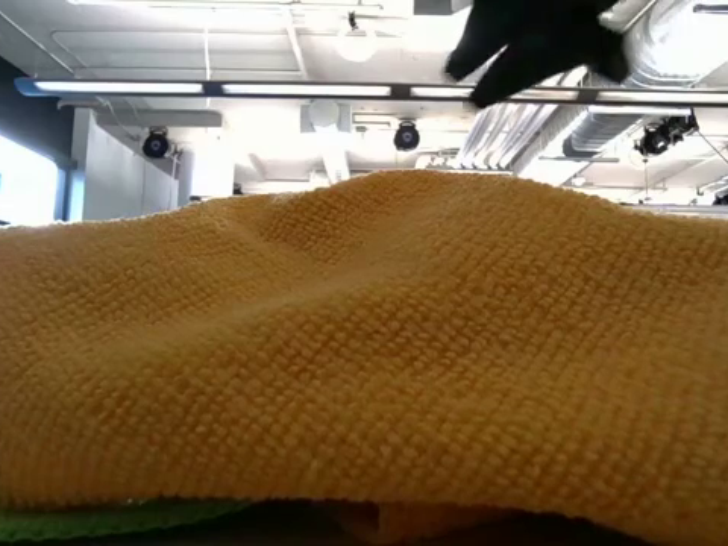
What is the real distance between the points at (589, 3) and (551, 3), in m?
0.046
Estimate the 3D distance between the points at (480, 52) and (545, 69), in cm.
5.0
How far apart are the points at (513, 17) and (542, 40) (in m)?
0.055
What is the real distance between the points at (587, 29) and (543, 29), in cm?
3.7
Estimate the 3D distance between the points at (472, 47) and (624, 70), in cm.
12.2
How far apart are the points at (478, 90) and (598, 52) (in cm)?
10.1
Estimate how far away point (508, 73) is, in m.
0.304
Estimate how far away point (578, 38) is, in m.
0.303
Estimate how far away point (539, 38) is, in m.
0.302
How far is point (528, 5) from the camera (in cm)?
25.1
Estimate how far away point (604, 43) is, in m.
0.322
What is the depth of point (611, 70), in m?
0.318
